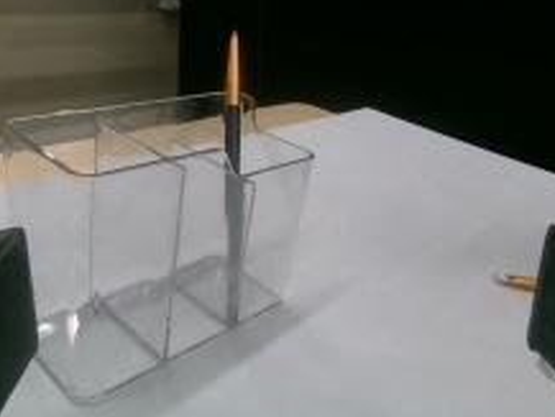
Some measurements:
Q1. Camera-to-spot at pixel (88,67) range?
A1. 169.9cm

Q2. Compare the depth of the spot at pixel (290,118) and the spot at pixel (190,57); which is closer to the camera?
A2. the spot at pixel (290,118)

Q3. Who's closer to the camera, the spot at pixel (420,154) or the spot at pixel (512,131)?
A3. the spot at pixel (420,154)

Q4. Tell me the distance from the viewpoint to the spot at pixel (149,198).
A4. 19.1cm

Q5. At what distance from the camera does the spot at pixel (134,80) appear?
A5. 186.6cm

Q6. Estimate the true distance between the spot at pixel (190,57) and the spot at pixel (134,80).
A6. 54.2cm

